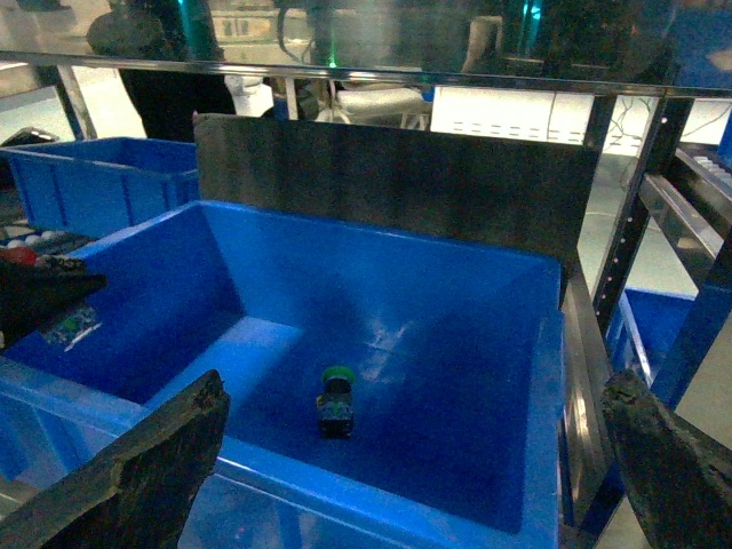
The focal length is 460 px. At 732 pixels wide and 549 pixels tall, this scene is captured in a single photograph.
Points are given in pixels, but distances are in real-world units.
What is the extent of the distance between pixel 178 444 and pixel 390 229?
18.54 inches

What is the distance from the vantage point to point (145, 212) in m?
0.89

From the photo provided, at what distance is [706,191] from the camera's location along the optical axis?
26.52 inches

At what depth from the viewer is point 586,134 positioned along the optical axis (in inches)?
32.98

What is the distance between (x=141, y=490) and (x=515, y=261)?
462 millimetres

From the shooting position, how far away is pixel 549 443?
0.853 feet

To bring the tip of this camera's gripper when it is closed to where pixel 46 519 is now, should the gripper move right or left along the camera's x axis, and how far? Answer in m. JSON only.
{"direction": "left", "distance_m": 0.053}

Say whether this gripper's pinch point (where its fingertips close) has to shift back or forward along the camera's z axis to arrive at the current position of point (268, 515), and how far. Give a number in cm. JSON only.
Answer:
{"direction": "forward", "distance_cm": 16.4}

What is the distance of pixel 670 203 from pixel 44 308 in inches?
30.57

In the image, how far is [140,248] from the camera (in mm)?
528

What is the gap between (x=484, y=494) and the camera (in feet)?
1.39

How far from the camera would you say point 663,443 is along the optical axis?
80 millimetres

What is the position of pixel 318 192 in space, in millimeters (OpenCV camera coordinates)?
(-68, -112, 560)

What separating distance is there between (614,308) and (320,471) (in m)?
0.89

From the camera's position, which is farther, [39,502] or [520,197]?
[520,197]

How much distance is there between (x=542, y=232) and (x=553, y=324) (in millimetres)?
149

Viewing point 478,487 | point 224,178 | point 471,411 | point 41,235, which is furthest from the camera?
point 41,235

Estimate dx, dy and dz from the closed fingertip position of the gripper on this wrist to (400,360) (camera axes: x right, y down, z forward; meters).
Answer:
(0.025, 0.074, 0.480)

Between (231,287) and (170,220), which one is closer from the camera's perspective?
(170,220)

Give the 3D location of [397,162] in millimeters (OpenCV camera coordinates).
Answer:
(26, -135, 510)

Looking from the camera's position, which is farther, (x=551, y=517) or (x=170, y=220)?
(x=170, y=220)

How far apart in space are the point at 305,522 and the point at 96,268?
14.61 inches

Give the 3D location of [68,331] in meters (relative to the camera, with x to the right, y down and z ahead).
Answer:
(-0.225, 0.035, 0.334)

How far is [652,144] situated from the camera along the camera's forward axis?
80.5 centimetres

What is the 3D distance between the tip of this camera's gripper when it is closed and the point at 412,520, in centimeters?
14.4

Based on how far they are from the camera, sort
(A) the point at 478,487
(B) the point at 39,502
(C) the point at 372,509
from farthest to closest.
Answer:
(A) the point at 478,487 > (C) the point at 372,509 > (B) the point at 39,502

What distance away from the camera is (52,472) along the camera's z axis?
0.37 m
